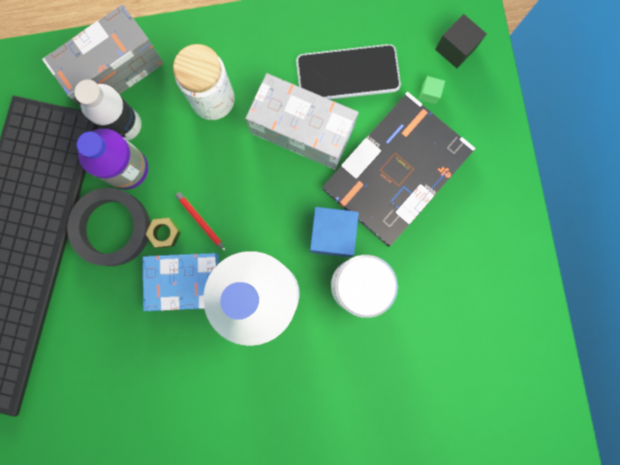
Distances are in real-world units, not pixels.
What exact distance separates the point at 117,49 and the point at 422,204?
460mm

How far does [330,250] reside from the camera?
2.165ft

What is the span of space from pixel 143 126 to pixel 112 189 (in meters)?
0.106

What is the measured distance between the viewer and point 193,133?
2.403 feet

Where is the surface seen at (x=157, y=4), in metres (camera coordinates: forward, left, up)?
(1.709, 0.518, 0.774)

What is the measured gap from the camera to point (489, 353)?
27.72 inches

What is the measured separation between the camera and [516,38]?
1.039 metres

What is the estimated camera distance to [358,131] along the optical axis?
735mm

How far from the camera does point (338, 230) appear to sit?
66.3 centimetres

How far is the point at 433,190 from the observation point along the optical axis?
2.316 feet

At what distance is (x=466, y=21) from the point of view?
70.7 centimetres

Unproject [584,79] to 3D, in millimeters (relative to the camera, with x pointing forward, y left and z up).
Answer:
(839, -447, 248)

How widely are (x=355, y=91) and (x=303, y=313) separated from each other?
0.325 meters

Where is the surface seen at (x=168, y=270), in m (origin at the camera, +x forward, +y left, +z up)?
(0.685, 0.193, -0.052)

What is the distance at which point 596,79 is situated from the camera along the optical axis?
80.9 cm

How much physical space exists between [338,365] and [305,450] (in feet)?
0.401
